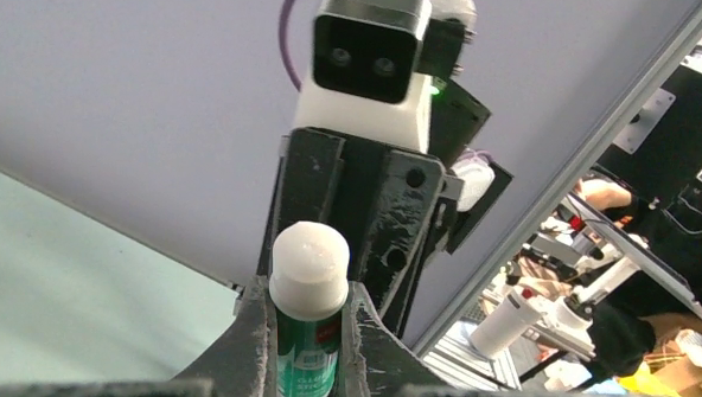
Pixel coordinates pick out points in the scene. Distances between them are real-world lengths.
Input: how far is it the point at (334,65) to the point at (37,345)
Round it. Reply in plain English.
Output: 23 inches
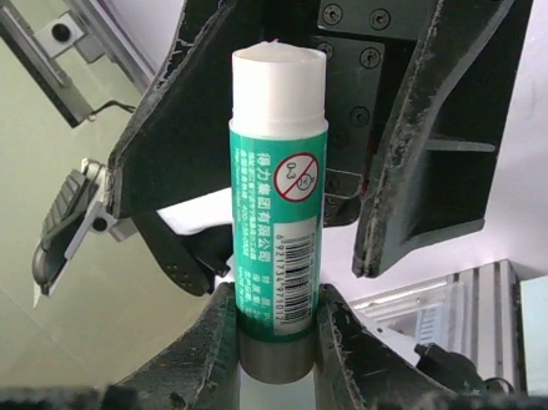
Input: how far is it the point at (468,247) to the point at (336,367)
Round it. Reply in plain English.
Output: 28 inches
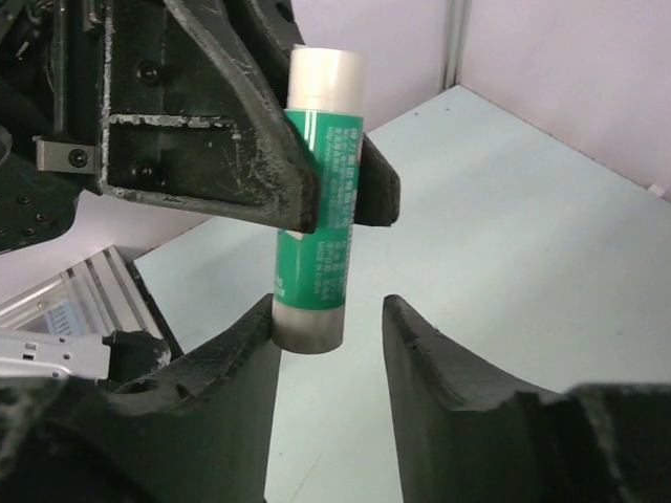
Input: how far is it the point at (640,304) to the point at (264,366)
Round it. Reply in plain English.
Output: 25 inches
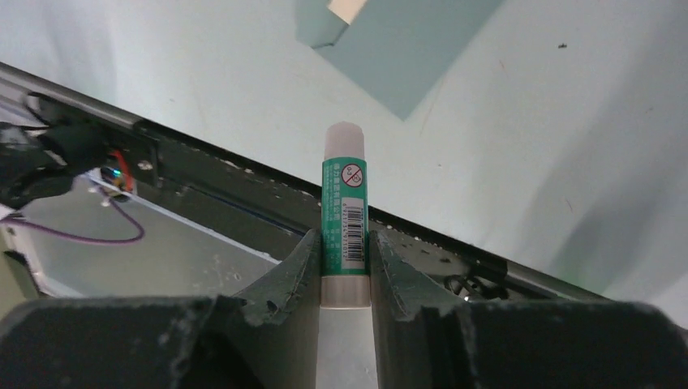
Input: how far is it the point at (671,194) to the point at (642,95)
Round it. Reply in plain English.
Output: 3 inches
